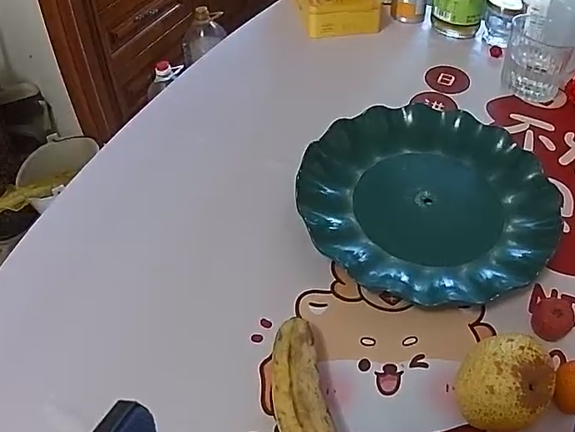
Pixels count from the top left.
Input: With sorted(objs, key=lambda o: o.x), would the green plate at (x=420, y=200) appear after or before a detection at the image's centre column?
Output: After
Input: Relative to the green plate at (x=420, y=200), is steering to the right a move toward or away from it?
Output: Toward
